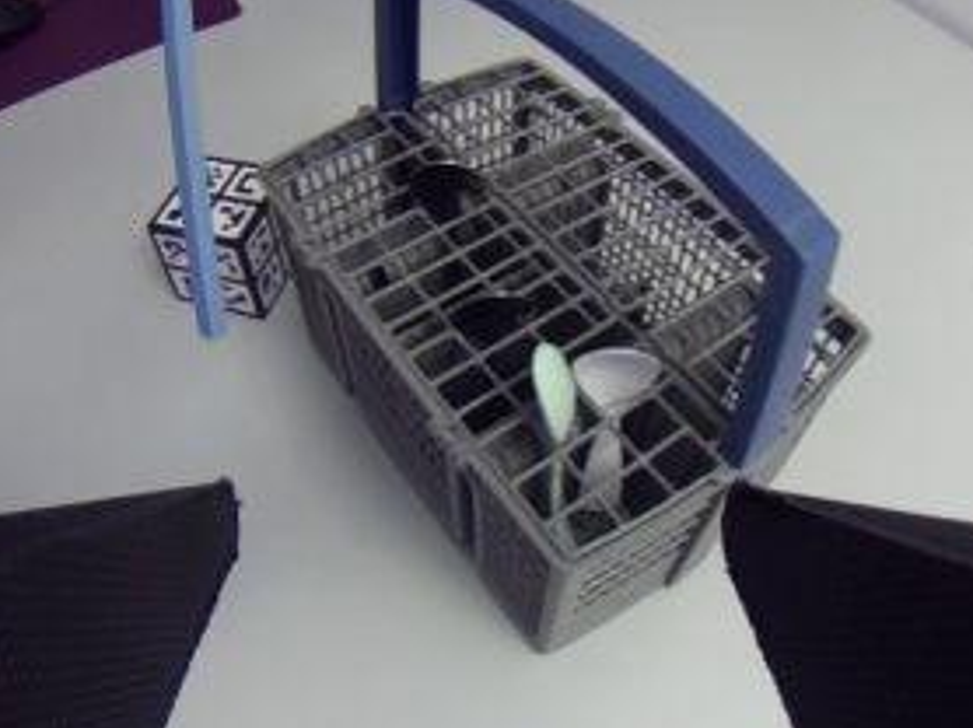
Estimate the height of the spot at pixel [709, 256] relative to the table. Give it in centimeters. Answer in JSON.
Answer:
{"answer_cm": 11.4}
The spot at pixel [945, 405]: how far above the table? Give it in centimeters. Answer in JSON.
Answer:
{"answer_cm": 0.0}
